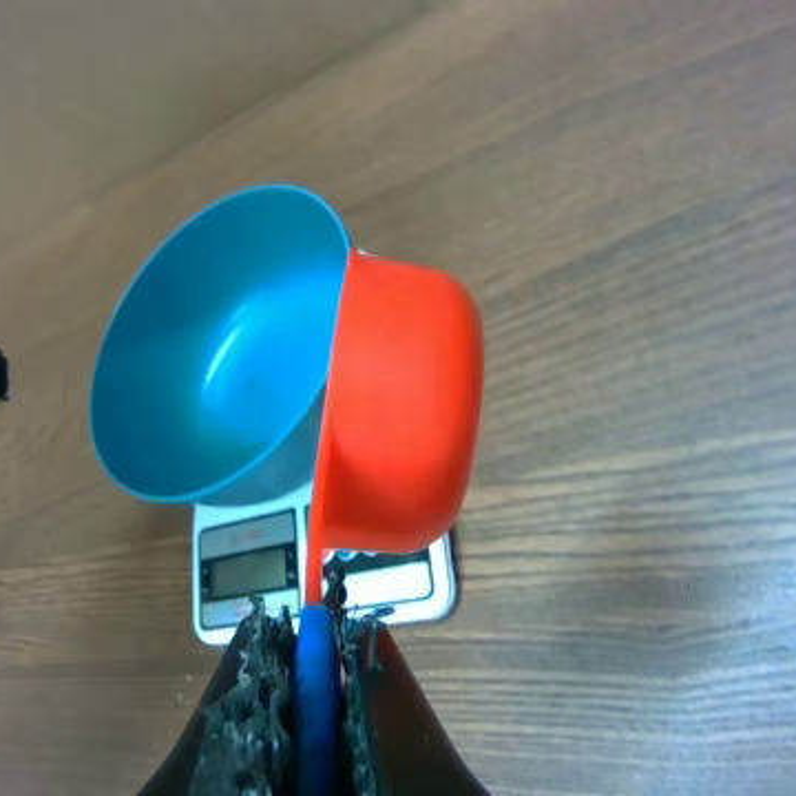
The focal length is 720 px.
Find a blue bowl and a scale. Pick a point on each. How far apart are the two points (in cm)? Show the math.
Blue bowl: pixel (217, 341), depth: about 42.3 cm
Scale: pixel (246, 538), depth: about 39.0 cm
Offset in the image plane: about 11.1 cm
Depth offset = 42.3 - 39.0 = 3.3 cm
Straight-line distance = sqrt(offset in the image plane^2 + depth offset^2) = sqrt(11.1^2 + 3.3^2) = 11.6 cm
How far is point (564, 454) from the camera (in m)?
0.332
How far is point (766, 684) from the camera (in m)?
0.256
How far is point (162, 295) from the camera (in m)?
0.410
